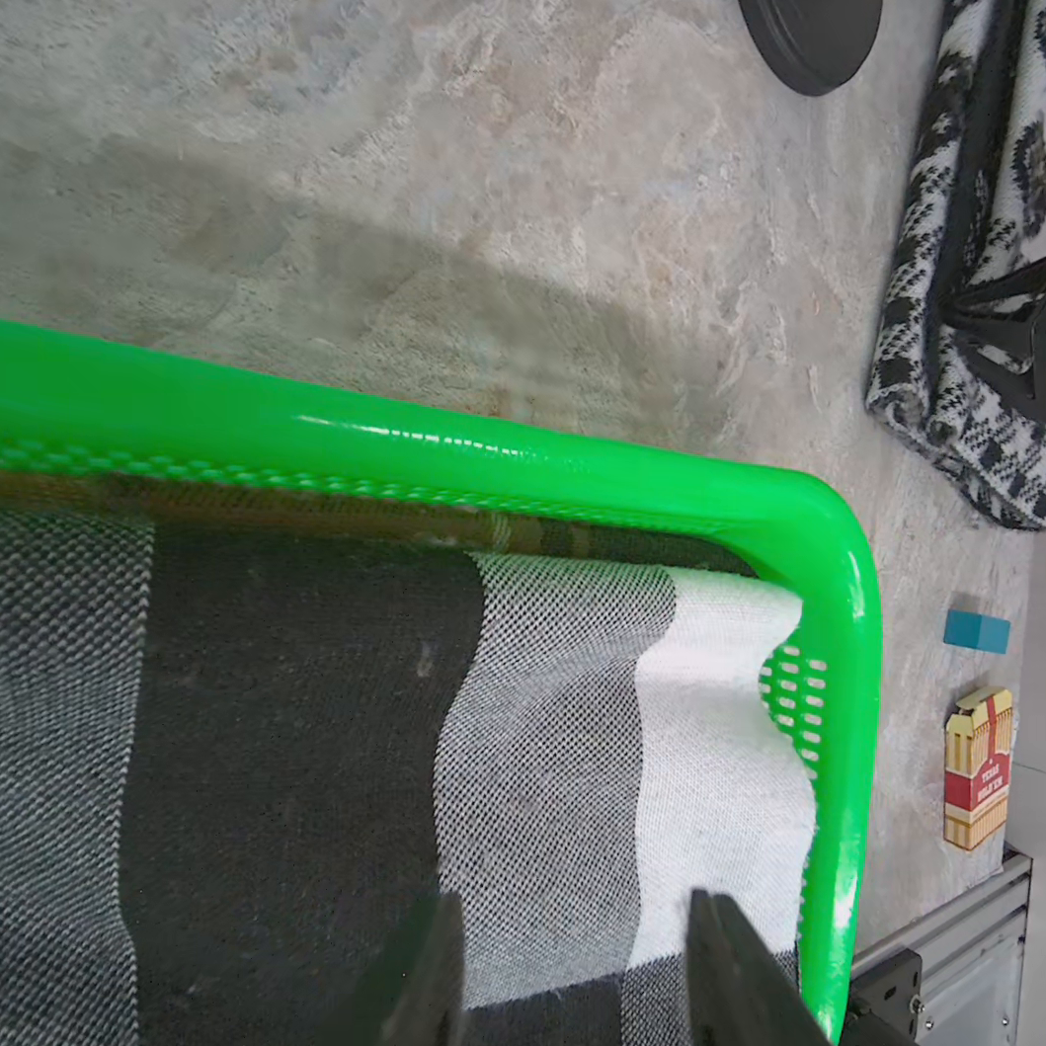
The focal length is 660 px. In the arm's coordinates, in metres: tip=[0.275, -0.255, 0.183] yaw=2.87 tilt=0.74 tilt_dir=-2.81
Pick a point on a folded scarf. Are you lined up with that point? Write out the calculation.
Folded scarf: pixel (275, 739)
Going straight down, the gripper lands at: (373, 711)
Gap right in the image: about -0.023 m
Gap up in the image: about -0.002 m
Image right, in the arm's axes = (cos(yaw), sin(yaw)) = (cos(2.87), sin(2.87)) = (-0.963, 0.268)
Image up, in the arm's axes = (-sin(yaw), cos(yaw)) = (-0.268, -0.963)
Move = gap right * image right + gap up * image up = -0.023 * (-0.963, 0.268) + (-0.002) * (-0.268, -0.963) = (0.023, -0.004) m
New position = tip + move = (0.275, -0.255) + (0.023, -0.004) = (0.298, -0.259) m
Length of the move = sqrt(0.023^2 + (-0.004)^2) = 0.023 m
Lined up (within 0.02 m)? 0.023 >= 0.02, so no
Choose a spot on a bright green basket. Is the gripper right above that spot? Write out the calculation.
Bright green basket: pixel (378, 432)
Going straight down, the gripper lands at: (373, 711)
Gap right in the image: about -0.002 m
Gap up in the image: about 0.066 m
Image right, in the arm's axes = (cos(yaw), sin(yaw)) = (cos(2.87), sin(2.87)) = (-0.963, 0.268)
Image up, in the arm's axes = (-sin(yaw), cos(yaw)) = (-0.268, -0.963)
Move = gap right * image right + gap up * image up = -0.002 * (-0.963, 0.268) + 0.066 * (-0.268, -0.963) = (-0.016, -0.064) m
New position = tip + move = (0.275, -0.255) + (-0.016, -0.064) = (0.259, -0.319) m
Length of the move = sqrt((-0.016)^2 + (-0.064)^2) = 0.066 m
Lined up (within 0.02 m)? 0.066 >= 0.02, so no
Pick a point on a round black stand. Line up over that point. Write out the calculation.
Round black stand: pixel (808, 2)
Going straight down, the gripper lands at: (373, 711)
Gap right in the image: about 0.246 m
Gap up in the image: about 0.279 m
Image right, in the arm's axes = (cos(yaw), sin(yaw)) = (cos(2.87), sin(2.87)) = (-0.963, 0.268)
Image up, in the arm's axes = (-sin(yaw), cos(yaw)) = (-0.268, -0.963)
Move = gap right * image right + gap up * image up = 0.246 * (-0.963, 0.268) + 0.279 * (-0.268, -0.963) = (-0.312, -0.203) m
New position = tip + move = (0.275, -0.255) + (-0.312, -0.203) = (-0.037, -0.458) m
Length of the move = sqrt((-0.312)^2 + (-0.203)^2) = 0.372 m
Lined up before the move (within 0.02 m)? 0.372 >= 0.02, so no
